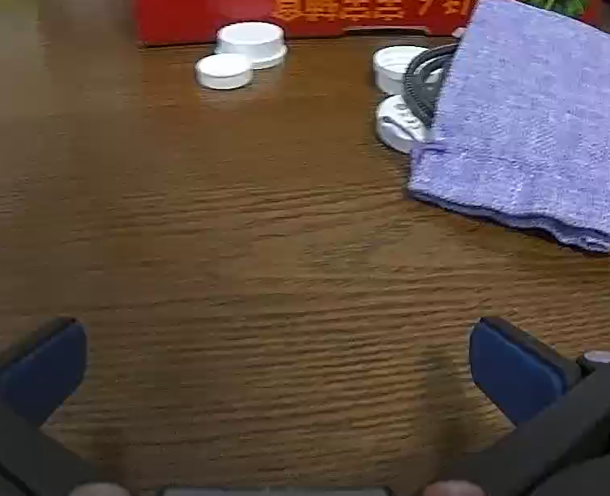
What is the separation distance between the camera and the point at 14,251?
213 mm

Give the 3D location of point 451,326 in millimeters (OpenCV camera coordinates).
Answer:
(47, 26, 189)

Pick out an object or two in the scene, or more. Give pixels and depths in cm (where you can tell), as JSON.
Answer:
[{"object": "purple cloth pouch", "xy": [536, 134], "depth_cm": 23.1}, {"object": "black cable", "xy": [423, 85]}]

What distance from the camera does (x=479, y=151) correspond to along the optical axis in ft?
0.761

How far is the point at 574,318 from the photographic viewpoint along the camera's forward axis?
191 millimetres

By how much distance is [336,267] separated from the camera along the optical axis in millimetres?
211

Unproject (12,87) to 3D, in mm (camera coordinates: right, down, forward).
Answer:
(-176, -93, 325)

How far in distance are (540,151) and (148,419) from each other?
0.572ft

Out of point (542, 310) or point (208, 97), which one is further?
point (208, 97)

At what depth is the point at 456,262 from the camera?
0.698 feet

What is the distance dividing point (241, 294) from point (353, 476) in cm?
7.5

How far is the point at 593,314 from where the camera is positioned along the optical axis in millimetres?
192

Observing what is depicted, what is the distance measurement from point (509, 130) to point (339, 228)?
81 mm

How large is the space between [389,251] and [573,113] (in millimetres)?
104

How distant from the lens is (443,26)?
376mm

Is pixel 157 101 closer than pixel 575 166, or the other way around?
pixel 575 166

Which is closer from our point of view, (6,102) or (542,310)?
(542,310)

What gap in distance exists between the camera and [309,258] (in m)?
0.214
